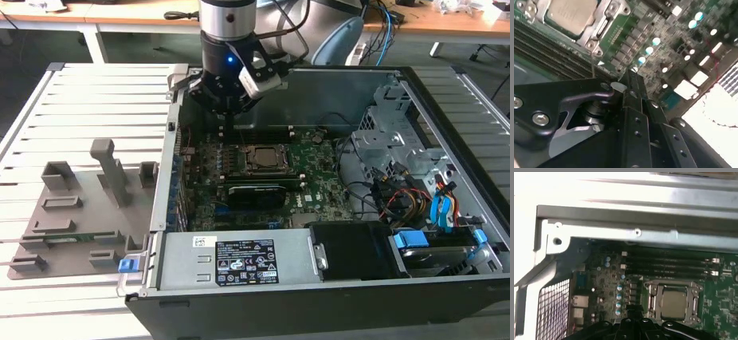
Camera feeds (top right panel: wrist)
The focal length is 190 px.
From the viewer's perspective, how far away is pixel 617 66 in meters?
0.227

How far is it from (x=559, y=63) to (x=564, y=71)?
0.037 ft

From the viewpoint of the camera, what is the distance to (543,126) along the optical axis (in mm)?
66

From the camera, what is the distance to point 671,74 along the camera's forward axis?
0.241 meters

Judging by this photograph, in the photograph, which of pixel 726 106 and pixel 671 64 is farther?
pixel 671 64

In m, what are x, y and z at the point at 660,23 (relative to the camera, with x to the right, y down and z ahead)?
(0.037, -0.066, 0.214)

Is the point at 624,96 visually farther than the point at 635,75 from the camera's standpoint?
No

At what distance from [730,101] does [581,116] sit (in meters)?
0.141

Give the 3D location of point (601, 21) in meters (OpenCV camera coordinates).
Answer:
(-0.026, -0.066, 0.203)

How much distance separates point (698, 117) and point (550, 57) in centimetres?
18.0

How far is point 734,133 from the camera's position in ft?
0.516

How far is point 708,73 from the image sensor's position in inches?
8.67

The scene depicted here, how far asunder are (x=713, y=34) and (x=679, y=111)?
95mm

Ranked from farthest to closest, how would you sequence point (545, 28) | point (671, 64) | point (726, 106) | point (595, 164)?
point (671, 64) → point (545, 28) → point (726, 106) → point (595, 164)

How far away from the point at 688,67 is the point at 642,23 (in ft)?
0.247

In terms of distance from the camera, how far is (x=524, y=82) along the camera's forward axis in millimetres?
215

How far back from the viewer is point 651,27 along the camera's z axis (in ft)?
0.704

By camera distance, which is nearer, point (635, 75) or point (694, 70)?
point (635, 75)

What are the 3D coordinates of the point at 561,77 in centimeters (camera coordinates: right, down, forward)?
(-8.2, -0.9, 23.8)

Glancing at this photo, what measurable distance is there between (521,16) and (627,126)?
18.9 cm

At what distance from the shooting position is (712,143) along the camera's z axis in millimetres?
171

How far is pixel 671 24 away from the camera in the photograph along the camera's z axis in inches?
8.43

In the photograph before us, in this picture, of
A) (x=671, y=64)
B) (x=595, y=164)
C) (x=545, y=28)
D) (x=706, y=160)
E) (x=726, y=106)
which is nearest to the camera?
(x=595, y=164)
